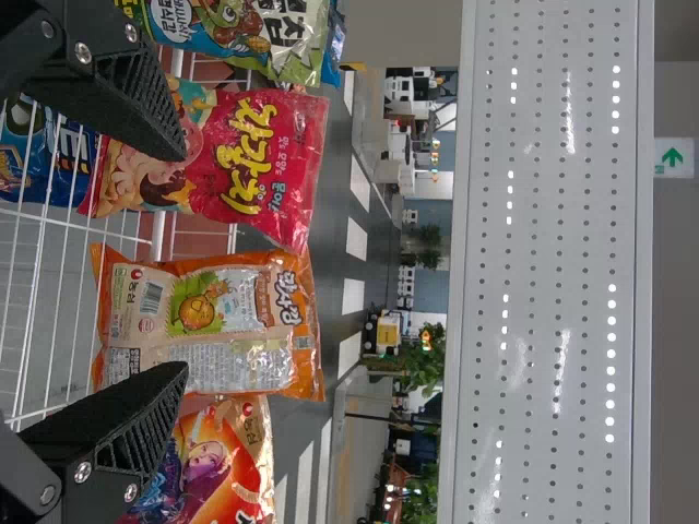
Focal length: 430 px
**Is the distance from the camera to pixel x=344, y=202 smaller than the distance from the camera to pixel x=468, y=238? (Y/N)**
N

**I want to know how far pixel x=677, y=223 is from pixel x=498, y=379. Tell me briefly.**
Best guess: 91.1 in.

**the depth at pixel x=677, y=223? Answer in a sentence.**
I'd estimate 85.2 in.

